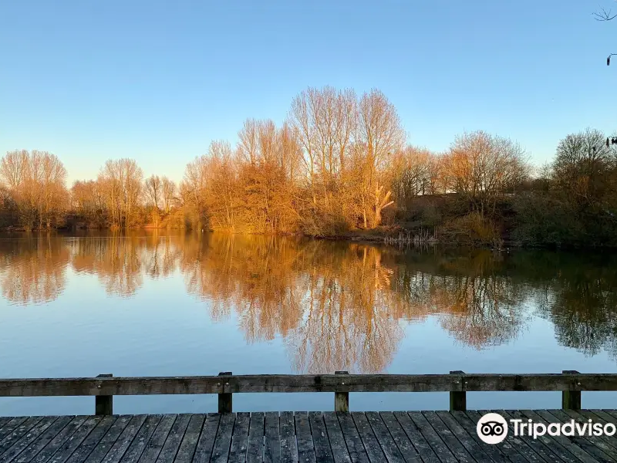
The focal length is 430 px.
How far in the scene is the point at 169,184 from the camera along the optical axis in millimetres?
70773

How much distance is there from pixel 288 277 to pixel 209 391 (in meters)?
12.5

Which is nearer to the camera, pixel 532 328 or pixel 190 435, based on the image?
pixel 190 435

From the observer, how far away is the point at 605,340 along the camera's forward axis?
8.31m

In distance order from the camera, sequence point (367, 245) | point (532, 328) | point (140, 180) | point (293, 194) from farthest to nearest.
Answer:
point (140, 180), point (293, 194), point (367, 245), point (532, 328)

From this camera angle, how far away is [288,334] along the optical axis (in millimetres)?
8745

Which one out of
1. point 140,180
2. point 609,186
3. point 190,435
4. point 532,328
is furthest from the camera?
point 140,180

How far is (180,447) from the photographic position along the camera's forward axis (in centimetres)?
321

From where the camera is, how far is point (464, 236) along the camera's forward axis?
3173cm

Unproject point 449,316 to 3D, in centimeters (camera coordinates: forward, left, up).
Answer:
(1033, -337, -204)

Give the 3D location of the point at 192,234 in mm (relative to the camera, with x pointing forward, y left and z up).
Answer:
(53288, 14476, -336)

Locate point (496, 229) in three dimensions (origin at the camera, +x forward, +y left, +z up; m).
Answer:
(31.27, -13.60, 0.14)

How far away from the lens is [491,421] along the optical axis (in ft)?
12.0

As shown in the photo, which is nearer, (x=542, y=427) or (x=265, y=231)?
(x=542, y=427)

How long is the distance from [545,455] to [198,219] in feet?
191

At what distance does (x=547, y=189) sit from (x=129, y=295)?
3106 centimetres

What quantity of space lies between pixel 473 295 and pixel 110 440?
11.7 metres

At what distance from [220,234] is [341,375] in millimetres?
47518

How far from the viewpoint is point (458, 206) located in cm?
3450

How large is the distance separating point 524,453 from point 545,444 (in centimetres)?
27

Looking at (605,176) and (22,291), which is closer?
(22,291)

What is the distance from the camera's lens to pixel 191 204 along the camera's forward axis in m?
59.9

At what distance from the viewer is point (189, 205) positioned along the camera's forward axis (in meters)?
60.3
